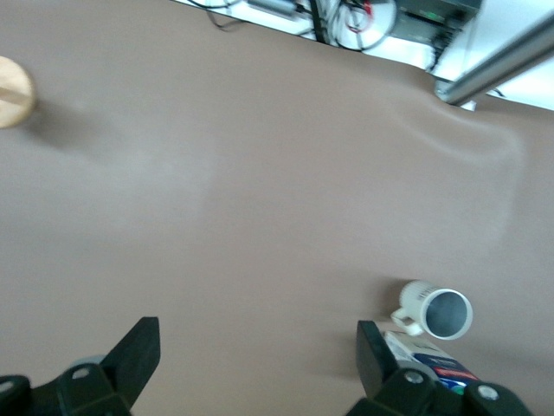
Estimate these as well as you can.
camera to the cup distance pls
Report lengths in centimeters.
58.6
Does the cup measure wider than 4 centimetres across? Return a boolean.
True
